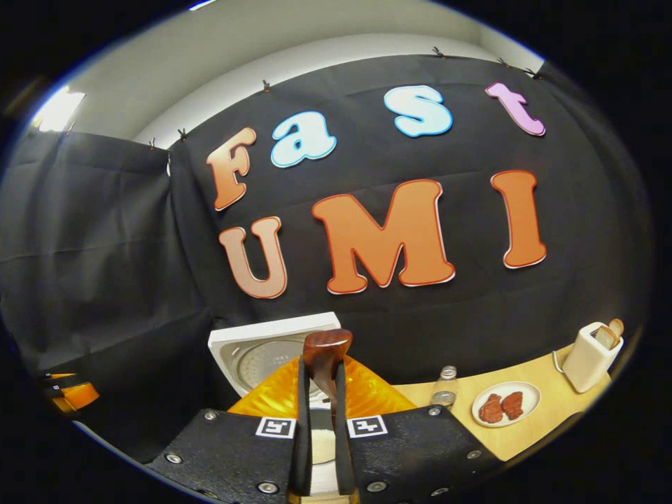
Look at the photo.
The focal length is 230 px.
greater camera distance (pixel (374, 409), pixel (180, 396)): Pixel (180, 396)
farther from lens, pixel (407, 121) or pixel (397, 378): Pixel (397, 378)
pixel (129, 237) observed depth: 607 mm
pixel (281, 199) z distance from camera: 688 mm
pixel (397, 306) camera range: 609 mm
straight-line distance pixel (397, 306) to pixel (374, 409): 569 mm
